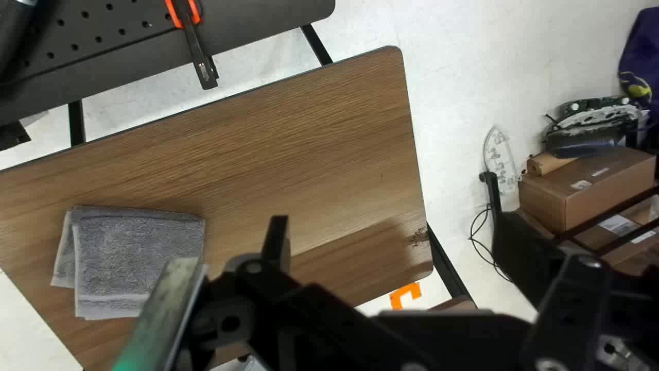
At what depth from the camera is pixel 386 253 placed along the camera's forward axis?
691 millimetres

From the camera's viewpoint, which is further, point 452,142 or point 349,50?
point 452,142

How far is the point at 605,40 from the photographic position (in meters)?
1.448

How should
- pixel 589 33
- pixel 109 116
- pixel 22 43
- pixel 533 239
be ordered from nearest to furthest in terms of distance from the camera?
pixel 533 239
pixel 22 43
pixel 109 116
pixel 589 33

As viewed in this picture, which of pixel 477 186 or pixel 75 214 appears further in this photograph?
pixel 477 186

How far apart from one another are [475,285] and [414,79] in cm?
105.8

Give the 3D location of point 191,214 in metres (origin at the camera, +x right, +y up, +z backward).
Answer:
(-0.206, -0.039, -0.555)

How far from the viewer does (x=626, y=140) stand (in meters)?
1.471

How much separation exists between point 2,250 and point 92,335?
0.183m

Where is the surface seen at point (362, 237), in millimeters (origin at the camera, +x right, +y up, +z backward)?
(53, -88, -661)

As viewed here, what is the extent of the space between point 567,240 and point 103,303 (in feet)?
4.812

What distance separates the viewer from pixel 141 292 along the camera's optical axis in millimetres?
539

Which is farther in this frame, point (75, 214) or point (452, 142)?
point (452, 142)

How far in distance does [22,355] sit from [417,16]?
1.760 m

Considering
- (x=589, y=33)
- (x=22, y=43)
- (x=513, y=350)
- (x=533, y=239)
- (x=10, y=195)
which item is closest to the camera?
(x=513, y=350)

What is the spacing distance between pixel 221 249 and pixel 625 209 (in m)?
1.494

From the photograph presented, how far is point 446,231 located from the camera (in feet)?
5.342

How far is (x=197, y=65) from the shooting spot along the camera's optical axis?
438 millimetres

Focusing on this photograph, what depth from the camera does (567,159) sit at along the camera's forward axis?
4.847 ft

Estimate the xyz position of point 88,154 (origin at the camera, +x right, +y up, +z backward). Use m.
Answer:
(-0.311, 0.041, -0.483)

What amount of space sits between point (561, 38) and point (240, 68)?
116.3 centimetres

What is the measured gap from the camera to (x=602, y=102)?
142.0 cm

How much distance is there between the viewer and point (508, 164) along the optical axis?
1.557m
